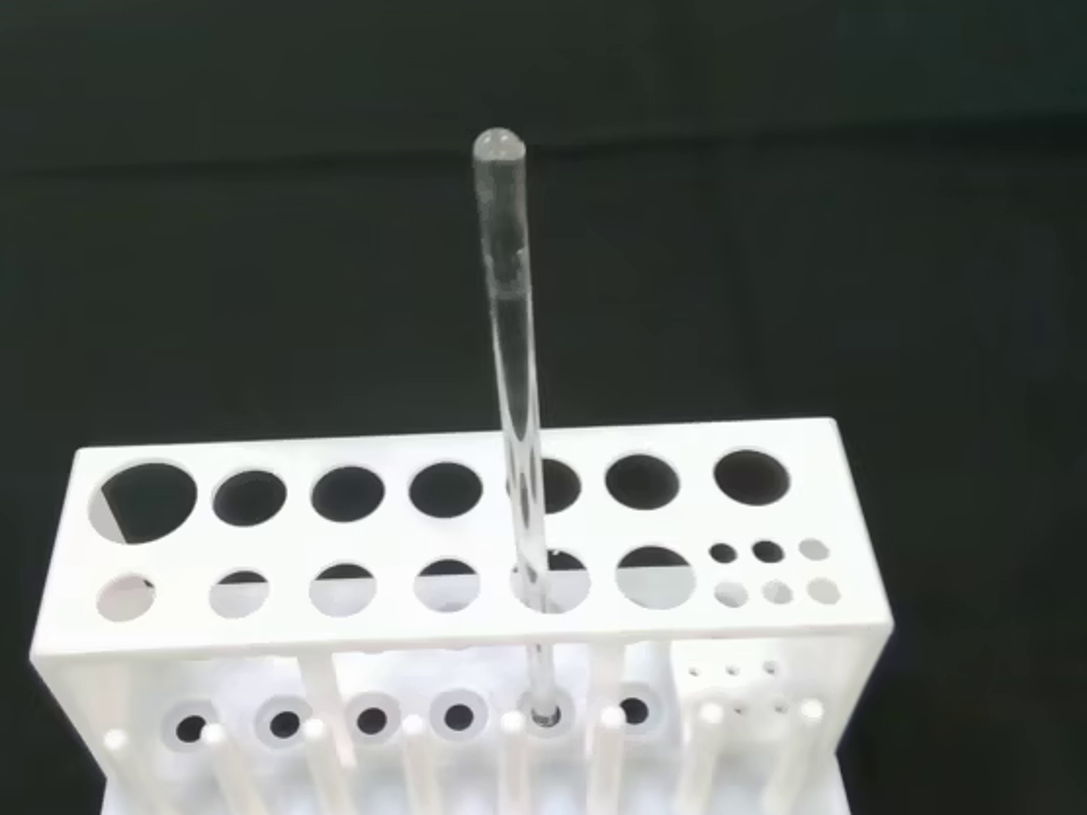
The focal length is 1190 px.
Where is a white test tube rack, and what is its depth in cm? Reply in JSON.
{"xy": [286, 724], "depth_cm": 39.6}
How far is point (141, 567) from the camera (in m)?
0.33
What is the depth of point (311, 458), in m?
0.35
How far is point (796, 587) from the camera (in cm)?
32.1
